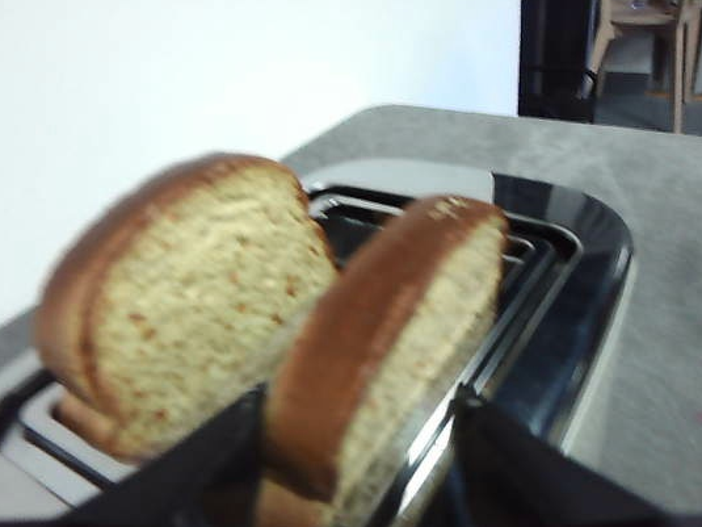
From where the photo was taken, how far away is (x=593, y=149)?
2.389 feet

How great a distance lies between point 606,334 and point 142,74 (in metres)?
0.557

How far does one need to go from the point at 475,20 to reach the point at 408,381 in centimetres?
123.9

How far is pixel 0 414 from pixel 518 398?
14.8 cm

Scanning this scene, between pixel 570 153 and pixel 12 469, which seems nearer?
pixel 12 469

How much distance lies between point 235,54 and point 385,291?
650 millimetres

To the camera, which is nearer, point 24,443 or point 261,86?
point 24,443

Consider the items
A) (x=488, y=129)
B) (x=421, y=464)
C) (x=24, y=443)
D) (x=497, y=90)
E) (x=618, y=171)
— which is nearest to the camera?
(x=421, y=464)

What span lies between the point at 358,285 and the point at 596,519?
0.069m

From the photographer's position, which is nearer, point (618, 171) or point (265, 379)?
point (265, 379)

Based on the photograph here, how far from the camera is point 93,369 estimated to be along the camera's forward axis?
0.162m

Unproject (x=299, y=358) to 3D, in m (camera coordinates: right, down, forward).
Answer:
(-0.010, 0.019, 0.120)

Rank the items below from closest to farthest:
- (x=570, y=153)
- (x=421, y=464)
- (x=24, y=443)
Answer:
1. (x=421, y=464)
2. (x=24, y=443)
3. (x=570, y=153)

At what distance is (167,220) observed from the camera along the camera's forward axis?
179mm

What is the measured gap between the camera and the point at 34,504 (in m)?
0.149

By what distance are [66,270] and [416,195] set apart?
143mm

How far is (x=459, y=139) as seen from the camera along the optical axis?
80.0cm

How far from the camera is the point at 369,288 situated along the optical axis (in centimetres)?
13.0

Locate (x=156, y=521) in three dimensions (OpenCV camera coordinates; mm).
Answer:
(-25, 34, 78)

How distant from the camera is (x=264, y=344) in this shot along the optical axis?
19.9 centimetres

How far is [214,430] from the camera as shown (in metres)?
0.106

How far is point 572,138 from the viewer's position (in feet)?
2.502

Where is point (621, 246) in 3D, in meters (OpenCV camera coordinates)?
(0.097, -0.006, 0.214)
